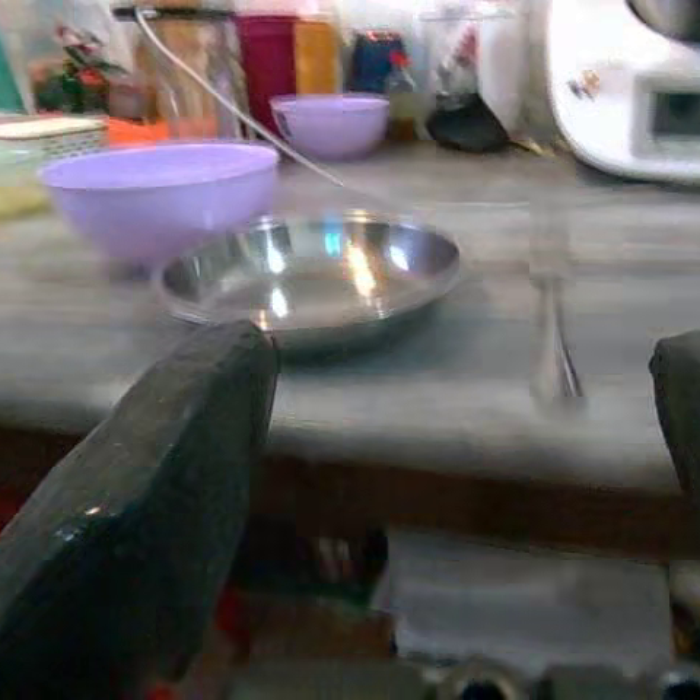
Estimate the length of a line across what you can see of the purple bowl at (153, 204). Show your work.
True span: about 12.1 cm
Edge pixels: (64, 216), (272, 188)
Apparent span = sqrt((272 - 64)^2 + (216 - 188)^2) = 210 px
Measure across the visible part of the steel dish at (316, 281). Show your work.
True span: about 14.0 cm
Edge pixels: (158, 292), (458, 272)
Apparent span = sqrt((458 - 158)^2 + (292 - 272)^2) = 301 px
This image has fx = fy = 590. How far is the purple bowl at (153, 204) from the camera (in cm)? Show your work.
Depth = focal length * true span / apparent span = 590 * 12.1 / 210 = 34.0 cm
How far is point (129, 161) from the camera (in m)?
0.413
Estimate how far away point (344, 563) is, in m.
0.964
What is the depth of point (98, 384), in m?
0.252
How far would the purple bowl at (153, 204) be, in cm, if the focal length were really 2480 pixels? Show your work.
Depth = focal length * true span / apparent span = 2480 * 12.1 / 210 = 142.9 cm
